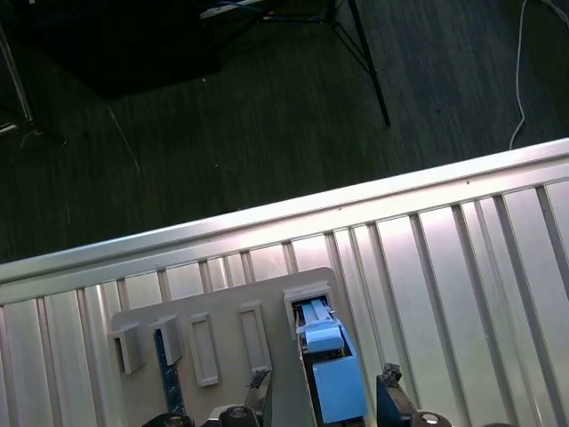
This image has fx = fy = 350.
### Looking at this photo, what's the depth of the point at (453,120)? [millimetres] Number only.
1076

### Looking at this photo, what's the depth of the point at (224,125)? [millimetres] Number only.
1106

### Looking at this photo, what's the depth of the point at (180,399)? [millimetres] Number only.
300

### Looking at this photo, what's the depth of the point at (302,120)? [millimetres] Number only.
1095

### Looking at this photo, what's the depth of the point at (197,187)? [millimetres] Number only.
1095

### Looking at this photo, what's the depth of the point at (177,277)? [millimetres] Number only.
315

